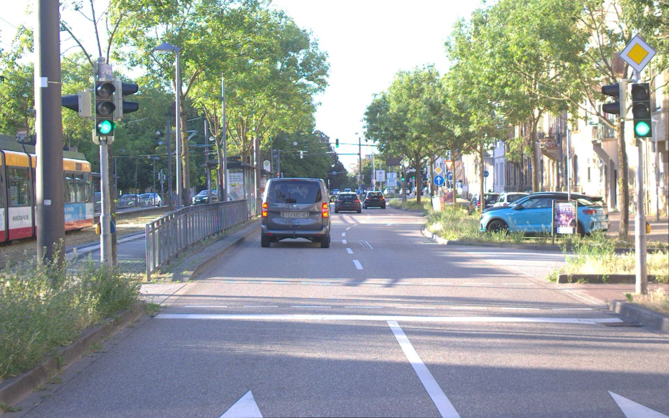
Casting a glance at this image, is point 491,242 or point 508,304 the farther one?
point 491,242

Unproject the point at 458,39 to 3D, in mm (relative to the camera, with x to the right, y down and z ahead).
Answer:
(4926, -6391, 46511)

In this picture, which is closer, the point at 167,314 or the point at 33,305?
the point at 33,305

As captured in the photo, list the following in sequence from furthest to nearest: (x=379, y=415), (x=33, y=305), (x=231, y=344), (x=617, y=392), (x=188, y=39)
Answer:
(x=188, y=39) → (x=231, y=344) → (x=33, y=305) → (x=617, y=392) → (x=379, y=415)

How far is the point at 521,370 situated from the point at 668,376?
1244mm

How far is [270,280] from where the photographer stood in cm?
2032

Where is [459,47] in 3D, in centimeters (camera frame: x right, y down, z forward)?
(495, -606, 4629)

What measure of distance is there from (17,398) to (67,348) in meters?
1.85

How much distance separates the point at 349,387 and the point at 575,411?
1.87 metres

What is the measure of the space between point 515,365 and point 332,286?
28.3 feet

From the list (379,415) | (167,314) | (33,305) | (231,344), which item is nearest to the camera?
(379,415)

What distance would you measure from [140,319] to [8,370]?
5.13 m

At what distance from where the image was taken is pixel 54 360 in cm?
930

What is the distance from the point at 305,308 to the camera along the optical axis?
15.8 m

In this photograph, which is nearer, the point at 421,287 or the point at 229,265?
the point at 421,287

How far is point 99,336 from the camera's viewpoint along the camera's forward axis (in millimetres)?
11462

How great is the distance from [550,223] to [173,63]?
15.2 m

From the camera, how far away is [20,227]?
3619cm

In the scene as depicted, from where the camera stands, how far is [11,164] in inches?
1390

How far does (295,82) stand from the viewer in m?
57.6

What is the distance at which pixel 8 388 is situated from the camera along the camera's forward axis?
8.46 m

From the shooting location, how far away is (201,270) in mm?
21418

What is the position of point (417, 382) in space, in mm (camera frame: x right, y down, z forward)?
(701, 1447, 9780)
